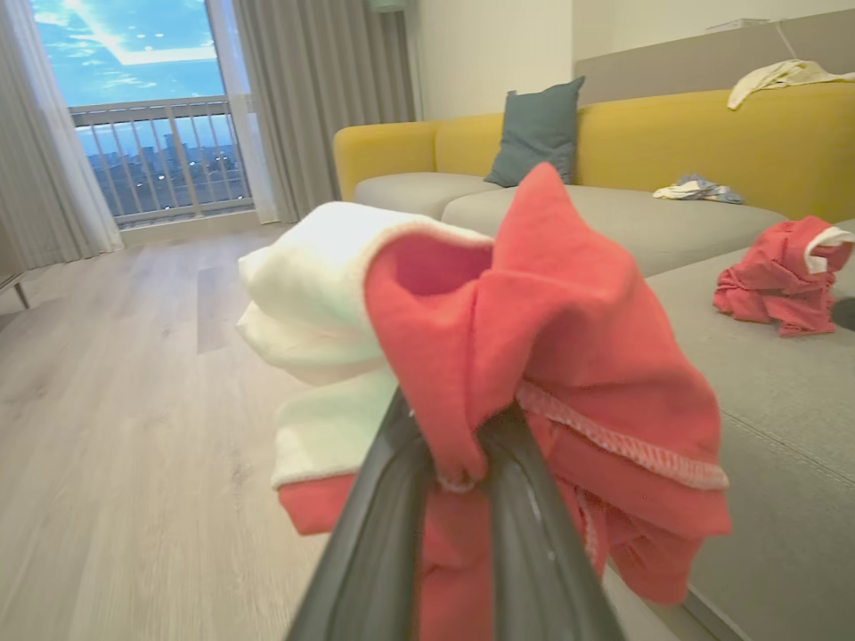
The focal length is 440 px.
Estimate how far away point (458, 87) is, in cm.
316.6
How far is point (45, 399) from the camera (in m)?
1.177
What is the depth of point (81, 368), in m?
1.340
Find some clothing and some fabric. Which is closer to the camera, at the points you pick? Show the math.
Clothing: pixel (772, 290), depth ≈ 49.3 cm
Fabric: pixel (538, 130), depth ≈ 187.0 cm
Comparison: 49.3 < 187.0
Closer to the camera: clothing
